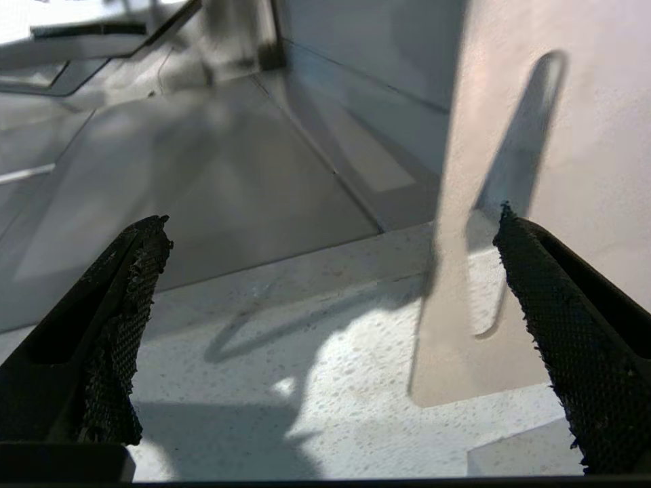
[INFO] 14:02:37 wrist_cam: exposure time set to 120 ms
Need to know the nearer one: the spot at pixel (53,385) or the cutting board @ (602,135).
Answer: the spot at pixel (53,385)
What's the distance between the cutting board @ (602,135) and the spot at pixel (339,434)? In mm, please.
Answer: 212 millimetres
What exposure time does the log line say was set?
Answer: The exposure time was set to 120 ms.
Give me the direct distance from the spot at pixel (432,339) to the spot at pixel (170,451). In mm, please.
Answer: 159 millimetres
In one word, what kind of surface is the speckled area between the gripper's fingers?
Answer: Countertop
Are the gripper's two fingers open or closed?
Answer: Open, spread apart
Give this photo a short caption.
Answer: Gripper near a pale slotted board on a sunlit counter
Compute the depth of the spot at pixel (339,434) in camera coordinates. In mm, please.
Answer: 266 millimetres
